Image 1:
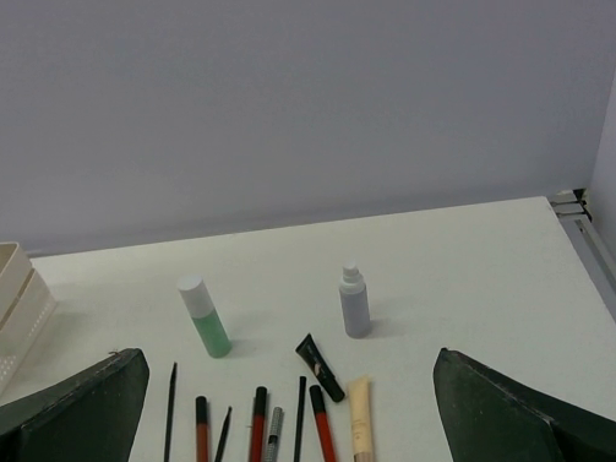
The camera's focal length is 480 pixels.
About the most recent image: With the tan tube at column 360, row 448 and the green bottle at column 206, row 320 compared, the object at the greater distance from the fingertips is the green bottle.
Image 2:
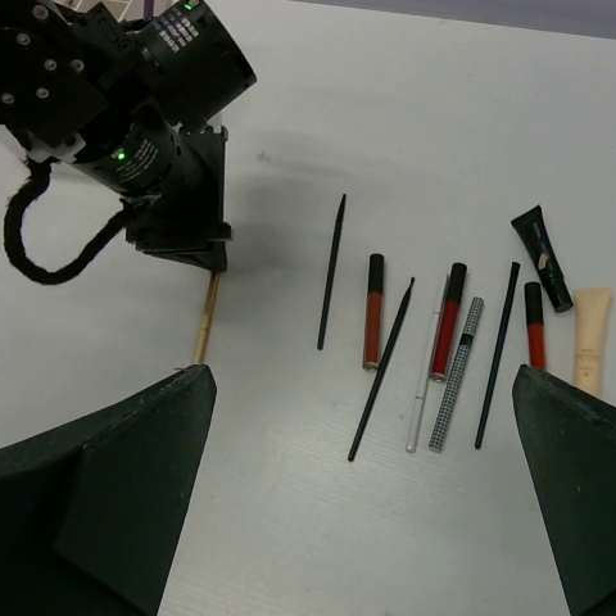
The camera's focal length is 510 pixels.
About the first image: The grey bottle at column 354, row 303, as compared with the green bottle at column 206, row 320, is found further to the right in the image.
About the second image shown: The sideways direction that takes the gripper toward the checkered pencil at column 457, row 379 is right.
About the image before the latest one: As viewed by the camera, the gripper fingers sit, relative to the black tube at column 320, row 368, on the left.
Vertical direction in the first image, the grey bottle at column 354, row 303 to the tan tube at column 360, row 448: down.
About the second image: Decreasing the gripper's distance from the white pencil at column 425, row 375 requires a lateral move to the right.
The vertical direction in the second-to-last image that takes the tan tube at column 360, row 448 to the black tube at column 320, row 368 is up.
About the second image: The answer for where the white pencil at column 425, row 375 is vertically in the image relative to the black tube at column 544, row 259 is down.
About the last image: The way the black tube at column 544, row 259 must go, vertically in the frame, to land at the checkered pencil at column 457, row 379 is down.
